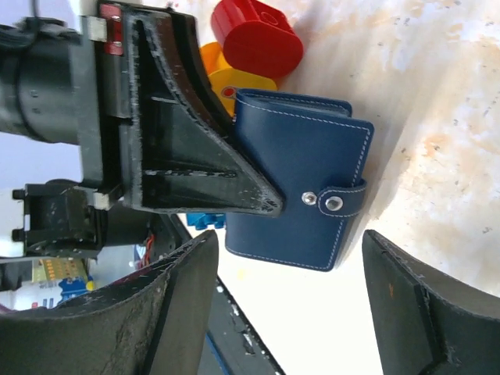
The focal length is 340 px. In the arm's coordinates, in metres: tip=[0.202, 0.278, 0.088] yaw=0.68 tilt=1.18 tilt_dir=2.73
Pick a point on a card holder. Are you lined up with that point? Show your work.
Card holder: pixel (302, 138)
Going straight down, the gripper lands at: (388, 232)
Error right in the image ≈ -0.019 m
Error up in the image ≈ 0.051 m
Image right, in the arm's axes = (cos(yaw), sin(yaw)) = (cos(0.68), sin(0.68)) = (0.778, 0.629)
Image up, in the arm's axes = (-sin(yaw), cos(yaw)) = (-0.629, 0.778)
Move = error right × image right + error up × image up = -0.019 × (0.778, 0.629) + 0.051 × (-0.629, 0.778) = (-0.047, 0.028) m
Goal = tip + move = (0.202, 0.278) + (-0.047, 0.028) = (0.155, 0.306) m
Length of the move = √((-0.047)² + 0.028²) = 0.055 m
Lined up (within 0.02 m)? 0.055 ≥ 0.02, so no
